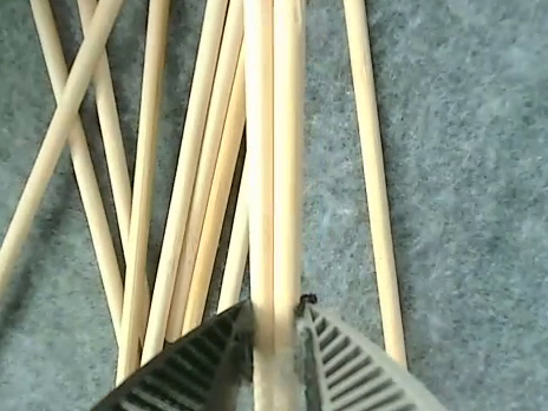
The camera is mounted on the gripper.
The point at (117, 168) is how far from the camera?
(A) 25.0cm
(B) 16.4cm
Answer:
(B) 16.4cm
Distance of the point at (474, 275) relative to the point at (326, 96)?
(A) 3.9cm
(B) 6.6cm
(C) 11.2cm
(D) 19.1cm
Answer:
(B) 6.6cm
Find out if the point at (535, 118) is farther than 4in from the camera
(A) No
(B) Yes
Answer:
(B) Yes
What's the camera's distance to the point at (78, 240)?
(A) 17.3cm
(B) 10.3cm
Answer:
(A) 17.3cm
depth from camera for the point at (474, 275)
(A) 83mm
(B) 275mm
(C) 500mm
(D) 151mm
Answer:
(D) 151mm
